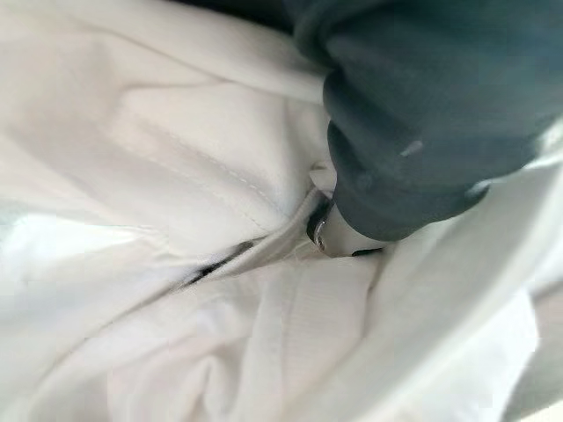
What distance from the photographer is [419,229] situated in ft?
0.28

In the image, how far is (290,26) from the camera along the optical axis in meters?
0.07

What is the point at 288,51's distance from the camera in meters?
0.07

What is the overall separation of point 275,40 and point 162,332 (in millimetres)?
91

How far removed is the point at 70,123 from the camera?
3.23 inches

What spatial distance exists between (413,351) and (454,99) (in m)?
0.08

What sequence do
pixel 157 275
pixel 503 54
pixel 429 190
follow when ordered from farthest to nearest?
pixel 157 275 → pixel 429 190 → pixel 503 54

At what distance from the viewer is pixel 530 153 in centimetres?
5.3

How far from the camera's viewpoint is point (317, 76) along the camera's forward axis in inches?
2.78

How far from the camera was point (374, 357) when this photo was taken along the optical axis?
0.08 metres

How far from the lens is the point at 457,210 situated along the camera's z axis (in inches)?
2.81

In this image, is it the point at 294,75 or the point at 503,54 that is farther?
the point at 294,75

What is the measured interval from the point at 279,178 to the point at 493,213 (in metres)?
0.06

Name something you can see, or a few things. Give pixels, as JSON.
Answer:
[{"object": "white garment", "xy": [176, 176]}]

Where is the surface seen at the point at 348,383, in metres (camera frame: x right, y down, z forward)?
(0.017, 0.044, 0.077)

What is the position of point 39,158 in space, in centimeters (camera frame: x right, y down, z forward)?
(-7.5, -2.1, 8.2)

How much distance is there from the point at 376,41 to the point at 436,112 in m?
0.06

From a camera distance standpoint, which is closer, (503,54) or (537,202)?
(503,54)
